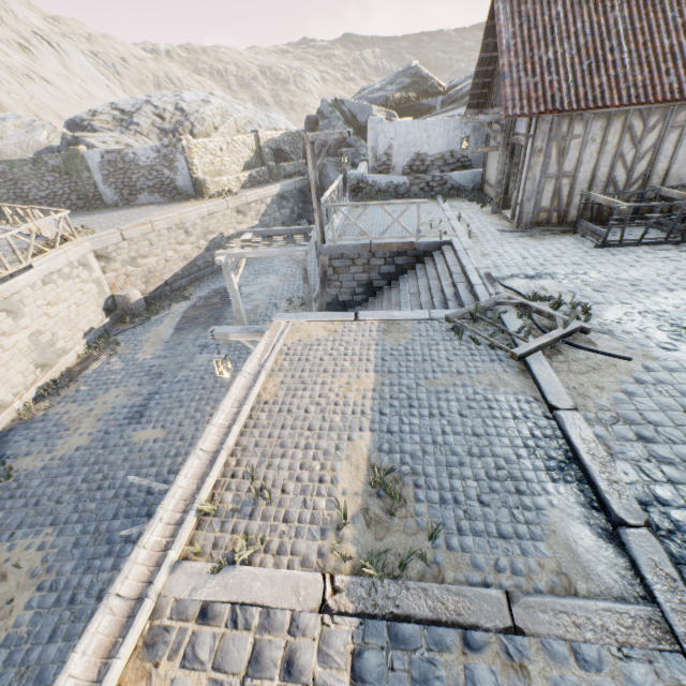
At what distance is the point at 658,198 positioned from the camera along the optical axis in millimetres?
9148

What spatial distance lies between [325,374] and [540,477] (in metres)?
3.01

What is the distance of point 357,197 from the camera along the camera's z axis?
1608 centimetres

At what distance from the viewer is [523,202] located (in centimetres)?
998

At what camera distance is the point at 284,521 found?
11.0 feet

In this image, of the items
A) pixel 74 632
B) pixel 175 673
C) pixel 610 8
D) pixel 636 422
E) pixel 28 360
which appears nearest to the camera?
pixel 175 673

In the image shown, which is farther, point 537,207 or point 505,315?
point 537,207

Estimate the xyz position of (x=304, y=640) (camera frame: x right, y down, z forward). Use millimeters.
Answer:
(-281, 2198, 2535)

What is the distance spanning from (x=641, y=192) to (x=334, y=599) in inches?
464

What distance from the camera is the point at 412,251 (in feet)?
34.5

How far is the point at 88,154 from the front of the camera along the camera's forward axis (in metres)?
19.5

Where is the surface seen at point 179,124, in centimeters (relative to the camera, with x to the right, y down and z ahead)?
(-1218, -1626, 2556)

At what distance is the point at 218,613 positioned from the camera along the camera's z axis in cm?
272

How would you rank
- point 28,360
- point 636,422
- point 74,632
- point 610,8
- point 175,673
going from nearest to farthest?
point 175,673, point 636,422, point 74,632, point 610,8, point 28,360

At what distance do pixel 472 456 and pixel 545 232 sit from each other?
870 centimetres

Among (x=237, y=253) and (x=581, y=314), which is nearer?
(x=581, y=314)

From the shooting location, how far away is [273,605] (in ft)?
8.96

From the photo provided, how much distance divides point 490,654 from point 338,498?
1650 mm

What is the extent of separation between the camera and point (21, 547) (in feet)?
22.1

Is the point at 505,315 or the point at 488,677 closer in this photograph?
the point at 488,677

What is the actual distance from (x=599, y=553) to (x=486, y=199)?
43.3 feet

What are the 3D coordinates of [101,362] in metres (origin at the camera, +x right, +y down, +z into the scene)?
(-8.60, 0.71, 12.21)

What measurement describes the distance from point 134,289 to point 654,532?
1724cm
